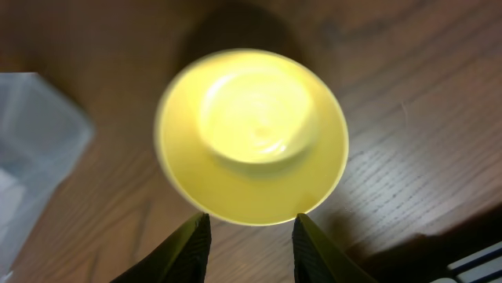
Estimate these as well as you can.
the yellow bowl @ (251,134) forward distance from tips along the tool axis	11 cm.
